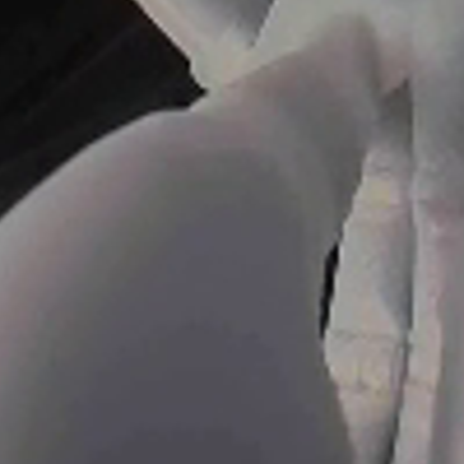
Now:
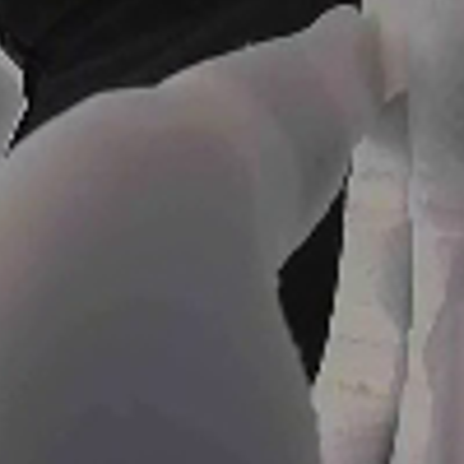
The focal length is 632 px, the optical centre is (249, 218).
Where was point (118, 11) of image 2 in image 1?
[41, 107]
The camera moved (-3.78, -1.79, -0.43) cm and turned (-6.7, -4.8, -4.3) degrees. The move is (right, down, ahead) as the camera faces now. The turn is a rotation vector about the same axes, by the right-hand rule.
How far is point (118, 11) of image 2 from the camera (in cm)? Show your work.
Same point in image 1: (41, 107)
Lens distortion: too large to triangulate
Estimated depth ~ 144.5 cm
